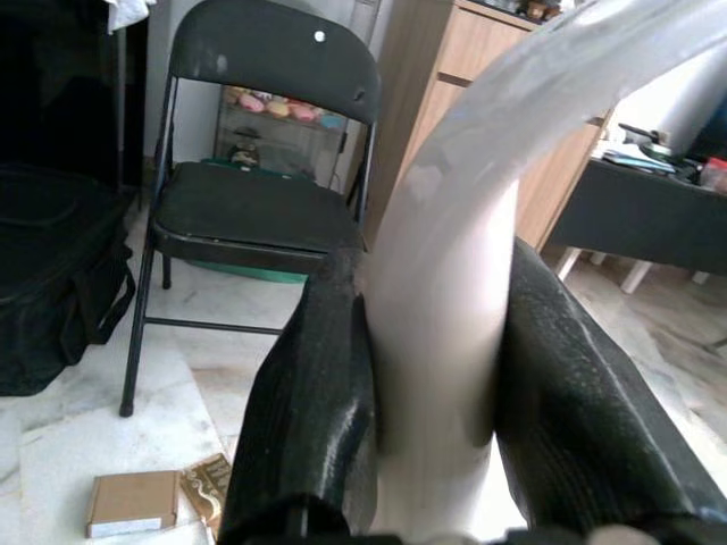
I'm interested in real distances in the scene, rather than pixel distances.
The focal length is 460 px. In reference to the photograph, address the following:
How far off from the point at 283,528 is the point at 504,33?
4.227 ft

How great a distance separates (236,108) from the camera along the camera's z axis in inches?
51.50

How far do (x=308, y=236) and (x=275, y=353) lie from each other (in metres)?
0.752

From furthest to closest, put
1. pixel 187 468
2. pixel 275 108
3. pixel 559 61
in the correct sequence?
pixel 275 108 > pixel 187 468 > pixel 559 61

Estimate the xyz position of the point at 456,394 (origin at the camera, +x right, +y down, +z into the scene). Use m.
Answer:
(0.013, 0.019, 0.065)

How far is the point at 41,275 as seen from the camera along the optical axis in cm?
77.7

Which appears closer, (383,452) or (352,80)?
(383,452)

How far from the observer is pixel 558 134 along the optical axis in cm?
7.1

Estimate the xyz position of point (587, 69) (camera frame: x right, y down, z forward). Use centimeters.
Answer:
(3.2, -2.9, 6.6)

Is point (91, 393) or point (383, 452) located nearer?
point (383, 452)

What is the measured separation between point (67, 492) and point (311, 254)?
546 millimetres

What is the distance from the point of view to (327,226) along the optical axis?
859mm

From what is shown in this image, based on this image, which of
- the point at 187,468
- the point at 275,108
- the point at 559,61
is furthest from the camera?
the point at 275,108

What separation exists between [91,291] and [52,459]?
307 mm

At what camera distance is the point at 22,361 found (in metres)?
0.790

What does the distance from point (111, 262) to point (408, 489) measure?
104.7cm

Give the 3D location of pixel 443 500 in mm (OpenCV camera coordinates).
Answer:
(12, 39, 75)

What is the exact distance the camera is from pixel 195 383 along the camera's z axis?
952mm

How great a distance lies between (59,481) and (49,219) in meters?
0.491

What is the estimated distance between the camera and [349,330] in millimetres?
62

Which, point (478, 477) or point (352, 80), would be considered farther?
point (352, 80)

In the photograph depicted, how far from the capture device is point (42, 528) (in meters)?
0.670

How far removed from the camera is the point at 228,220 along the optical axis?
77.9 centimetres
